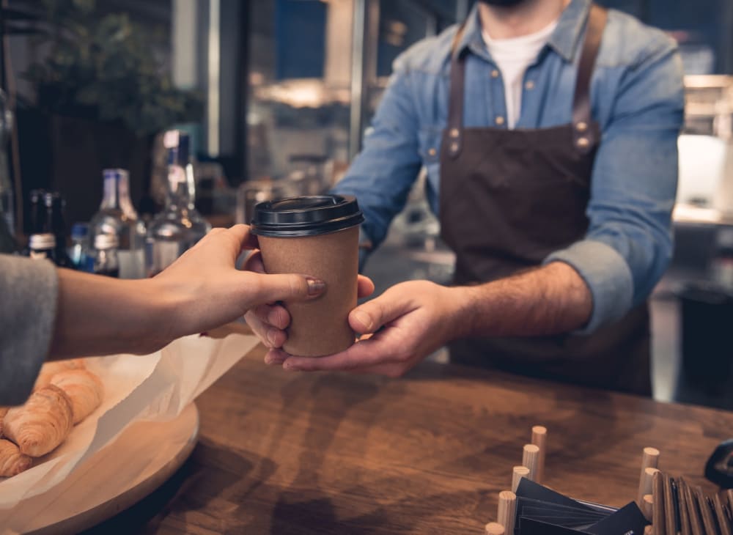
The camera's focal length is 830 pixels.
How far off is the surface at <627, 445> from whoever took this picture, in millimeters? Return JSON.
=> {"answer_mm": 863}
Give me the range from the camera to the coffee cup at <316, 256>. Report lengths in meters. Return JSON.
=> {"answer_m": 0.720}
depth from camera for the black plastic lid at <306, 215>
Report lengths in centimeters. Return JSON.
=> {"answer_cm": 70.0}
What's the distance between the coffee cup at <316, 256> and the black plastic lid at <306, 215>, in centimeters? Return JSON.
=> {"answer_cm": 4.0}
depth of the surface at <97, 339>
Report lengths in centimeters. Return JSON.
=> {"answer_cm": 61.4}
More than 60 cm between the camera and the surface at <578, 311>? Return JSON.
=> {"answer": true}
